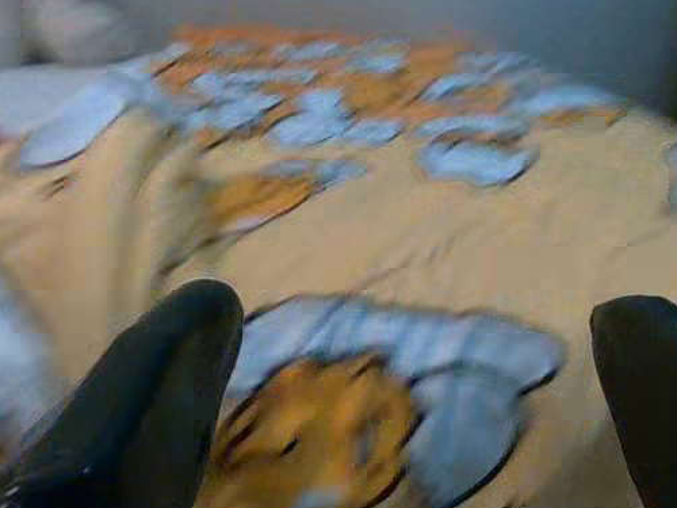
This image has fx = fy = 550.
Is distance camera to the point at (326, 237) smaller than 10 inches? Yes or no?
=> No.
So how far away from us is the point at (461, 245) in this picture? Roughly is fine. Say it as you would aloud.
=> Seventeen inches.
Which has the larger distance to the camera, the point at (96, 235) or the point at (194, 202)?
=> The point at (194, 202).
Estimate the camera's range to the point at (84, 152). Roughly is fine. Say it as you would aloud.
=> Seventeen inches.
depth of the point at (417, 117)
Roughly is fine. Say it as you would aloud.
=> Thirty-one inches.
